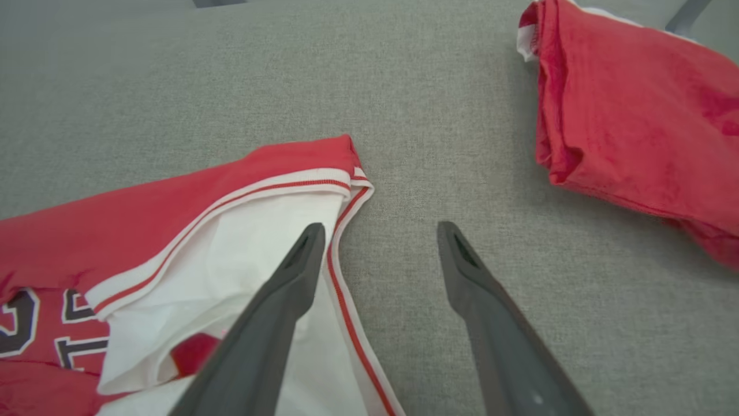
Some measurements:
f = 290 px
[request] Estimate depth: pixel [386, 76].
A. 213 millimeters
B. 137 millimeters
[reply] A
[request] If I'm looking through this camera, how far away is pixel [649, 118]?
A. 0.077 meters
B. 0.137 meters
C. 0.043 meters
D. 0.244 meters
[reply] B
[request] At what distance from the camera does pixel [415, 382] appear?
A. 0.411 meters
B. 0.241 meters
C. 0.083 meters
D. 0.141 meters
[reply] D
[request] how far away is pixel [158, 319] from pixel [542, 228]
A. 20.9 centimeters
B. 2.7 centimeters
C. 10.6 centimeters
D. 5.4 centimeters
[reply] A
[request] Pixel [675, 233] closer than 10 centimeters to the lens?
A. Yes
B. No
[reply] B
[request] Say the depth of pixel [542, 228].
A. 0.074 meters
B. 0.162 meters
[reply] B
